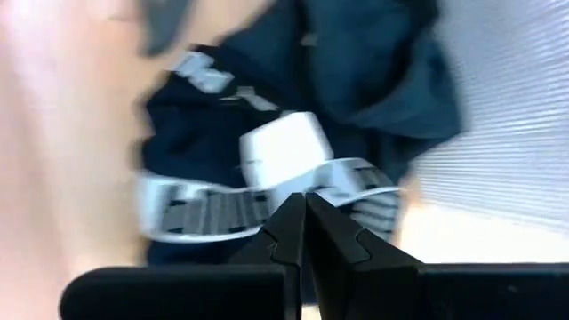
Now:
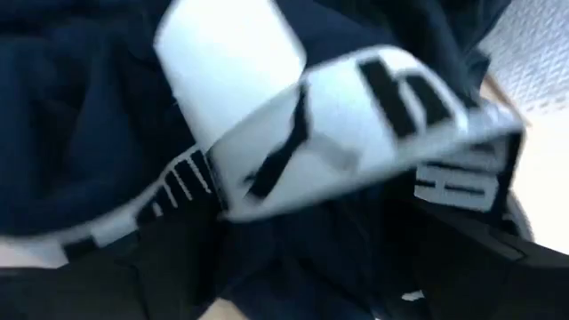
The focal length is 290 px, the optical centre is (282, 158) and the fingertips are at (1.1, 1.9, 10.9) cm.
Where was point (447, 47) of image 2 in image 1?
[388, 161]
